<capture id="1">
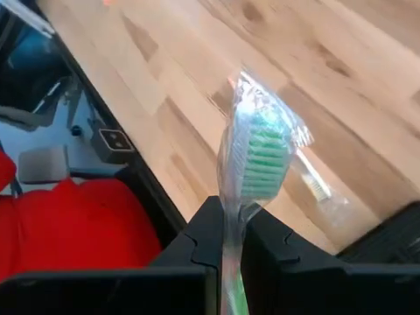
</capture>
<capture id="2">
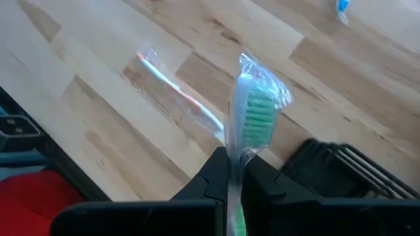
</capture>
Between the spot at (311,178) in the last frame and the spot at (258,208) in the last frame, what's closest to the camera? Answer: the spot at (258,208) in the last frame
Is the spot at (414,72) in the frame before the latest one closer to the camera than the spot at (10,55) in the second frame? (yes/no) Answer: yes
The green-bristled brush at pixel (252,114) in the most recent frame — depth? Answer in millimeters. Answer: 86mm
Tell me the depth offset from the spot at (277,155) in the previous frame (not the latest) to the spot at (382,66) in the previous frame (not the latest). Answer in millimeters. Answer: 200mm
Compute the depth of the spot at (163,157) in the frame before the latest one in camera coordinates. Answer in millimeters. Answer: 410mm
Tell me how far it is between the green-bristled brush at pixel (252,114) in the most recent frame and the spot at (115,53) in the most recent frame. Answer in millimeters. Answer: 274mm
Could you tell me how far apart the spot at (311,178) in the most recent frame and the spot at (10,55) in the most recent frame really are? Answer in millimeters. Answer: 462mm
